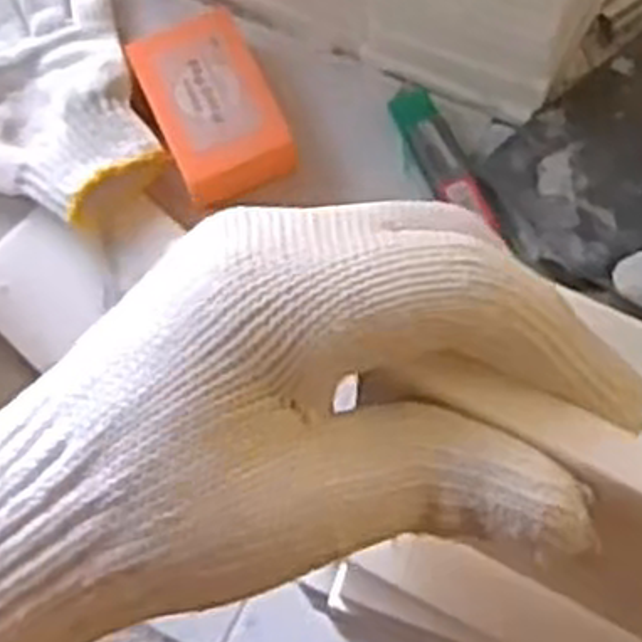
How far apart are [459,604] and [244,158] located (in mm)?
340

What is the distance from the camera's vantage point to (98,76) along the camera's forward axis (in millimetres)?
657

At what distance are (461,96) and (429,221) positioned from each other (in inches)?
16.87

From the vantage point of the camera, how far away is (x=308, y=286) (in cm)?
23.8

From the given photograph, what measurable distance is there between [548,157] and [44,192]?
0.852ft

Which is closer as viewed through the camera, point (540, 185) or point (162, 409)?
point (162, 409)

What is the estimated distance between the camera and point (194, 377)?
237 mm

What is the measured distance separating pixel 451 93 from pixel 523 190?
3.24 inches

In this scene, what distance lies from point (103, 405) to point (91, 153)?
0.41 m

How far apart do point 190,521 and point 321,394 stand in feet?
0.12

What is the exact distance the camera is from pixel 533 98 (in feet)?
2.10

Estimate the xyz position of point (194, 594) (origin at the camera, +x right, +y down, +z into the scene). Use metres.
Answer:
(-0.025, 0.054, 0.252)

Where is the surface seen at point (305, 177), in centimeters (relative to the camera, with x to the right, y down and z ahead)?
(-0.8, -7.5, 65.2)

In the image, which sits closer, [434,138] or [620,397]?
[620,397]

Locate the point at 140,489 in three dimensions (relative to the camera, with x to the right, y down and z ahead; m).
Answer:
(-0.034, 0.032, 0.242)

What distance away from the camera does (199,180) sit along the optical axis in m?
0.64

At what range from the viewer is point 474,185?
2.081ft

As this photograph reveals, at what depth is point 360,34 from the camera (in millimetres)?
665

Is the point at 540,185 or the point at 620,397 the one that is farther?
the point at 540,185

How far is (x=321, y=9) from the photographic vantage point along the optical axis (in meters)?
0.67

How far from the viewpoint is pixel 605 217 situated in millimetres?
624
